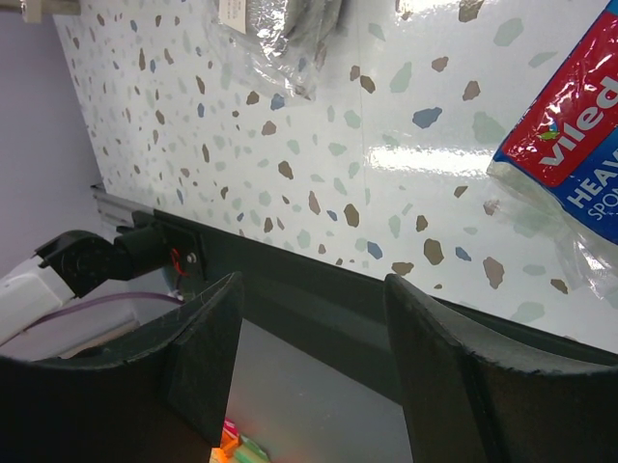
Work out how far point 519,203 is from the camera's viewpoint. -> Around 20.9 centimeters.
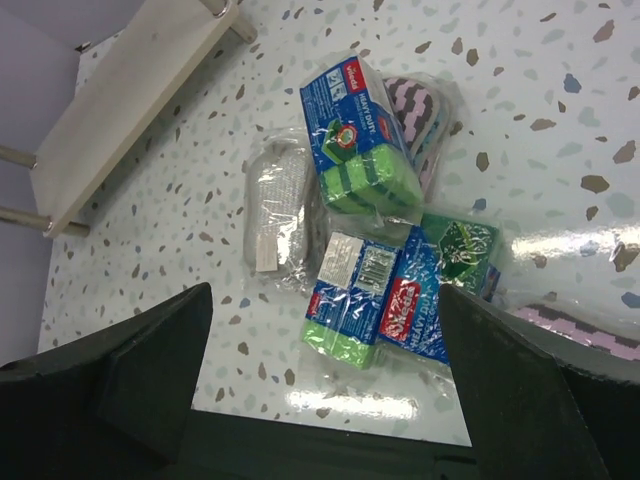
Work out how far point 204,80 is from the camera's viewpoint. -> Around 62.7 centimeters.
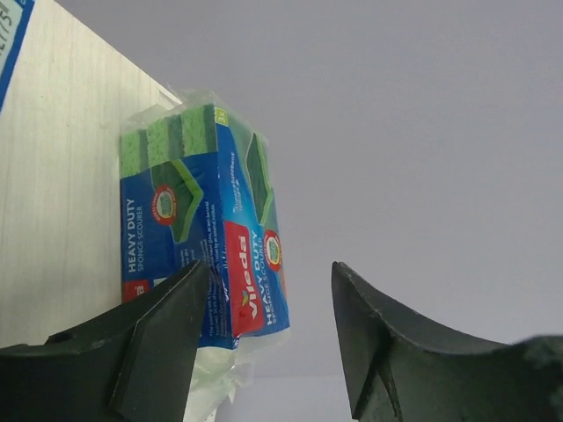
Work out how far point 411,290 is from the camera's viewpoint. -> Around 54.1 centimeters.
